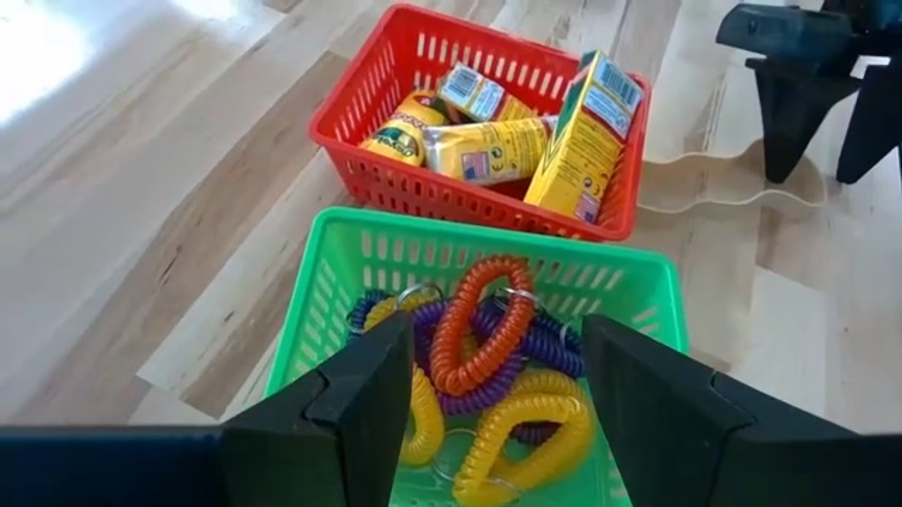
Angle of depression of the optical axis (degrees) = 60
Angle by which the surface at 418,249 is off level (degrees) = 81
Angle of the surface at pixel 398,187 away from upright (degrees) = 7
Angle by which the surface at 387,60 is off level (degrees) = 77
